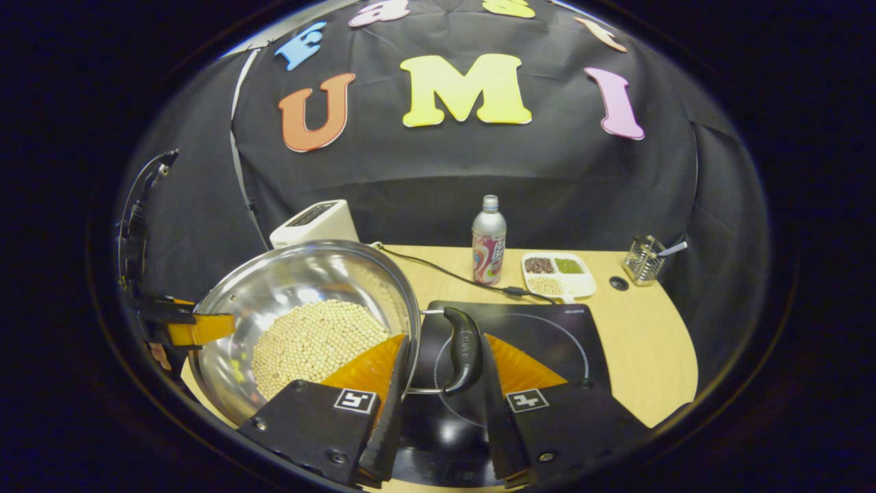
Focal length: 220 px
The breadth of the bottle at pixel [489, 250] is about 6.3 centimeters.
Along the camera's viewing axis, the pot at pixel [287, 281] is 24.6 centimeters out.
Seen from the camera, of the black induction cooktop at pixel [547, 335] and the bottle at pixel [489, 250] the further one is the bottle.
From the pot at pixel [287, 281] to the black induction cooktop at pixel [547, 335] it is 37.4 centimeters.
